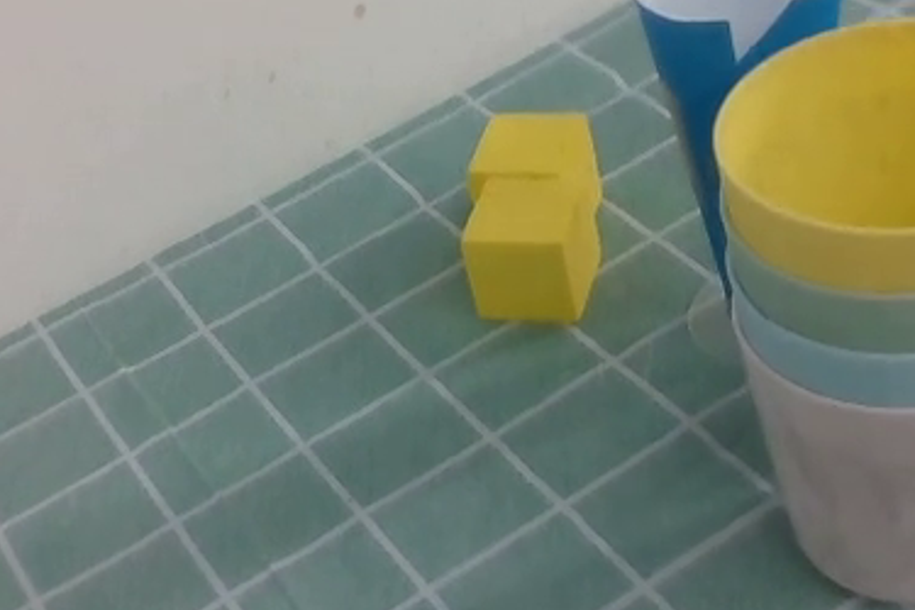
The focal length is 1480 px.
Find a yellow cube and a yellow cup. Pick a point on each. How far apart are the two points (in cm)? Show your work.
Yellow cube: pixel (530, 240), depth: about 48.8 cm
Yellow cup: pixel (899, 154), depth: about 36.5 cm
Offset in the image plane: about 8.5 cm
Depth offset = 48.8 - 36.5 = 12.3 cm
Total distance = sqrt(offset in the image plane^2 + depth offset^2) = sqrt(8.5^2 + 12.3^2) = 15.0 cm
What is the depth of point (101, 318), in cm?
56.6
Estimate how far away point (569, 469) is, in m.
0.460
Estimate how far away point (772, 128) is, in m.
0.356
